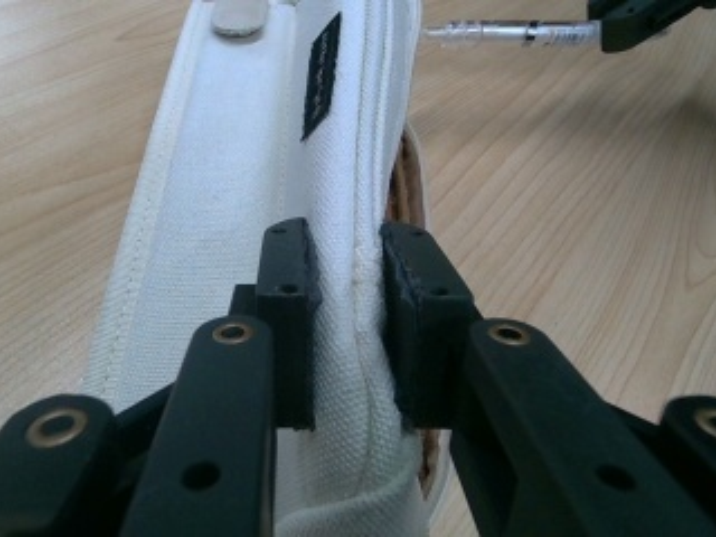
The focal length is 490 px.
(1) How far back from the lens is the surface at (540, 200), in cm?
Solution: 25.9 cm
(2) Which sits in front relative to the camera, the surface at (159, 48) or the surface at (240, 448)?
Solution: the surface at (240, 448)
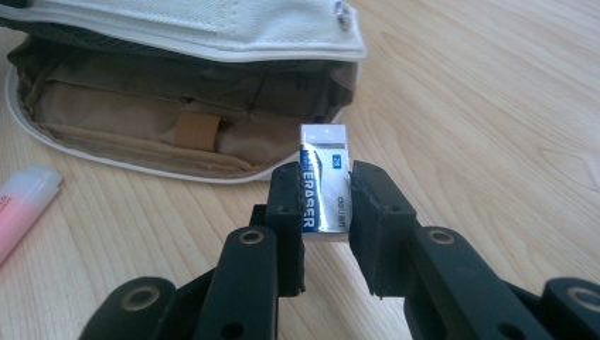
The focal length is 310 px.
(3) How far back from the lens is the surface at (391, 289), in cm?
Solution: 7.6 cm
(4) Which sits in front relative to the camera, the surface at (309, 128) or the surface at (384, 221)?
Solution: the surface at (384, 221)
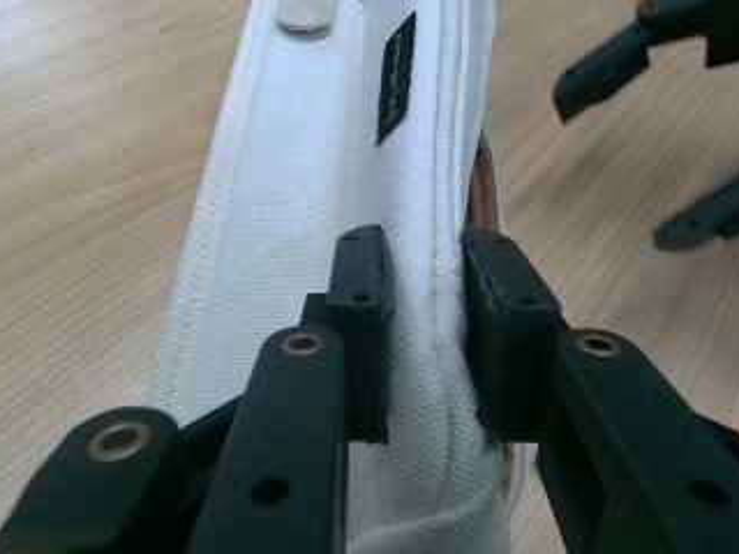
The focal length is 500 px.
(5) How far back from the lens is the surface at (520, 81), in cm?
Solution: 27.1 cm
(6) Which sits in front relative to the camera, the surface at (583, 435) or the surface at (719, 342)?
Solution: the surface at (583, 435)
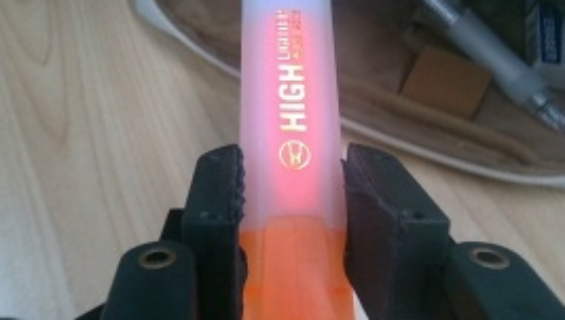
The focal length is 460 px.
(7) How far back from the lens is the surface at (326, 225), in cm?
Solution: 8.2 cm
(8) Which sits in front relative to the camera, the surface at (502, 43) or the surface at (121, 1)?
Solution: the surface at (502, 43)
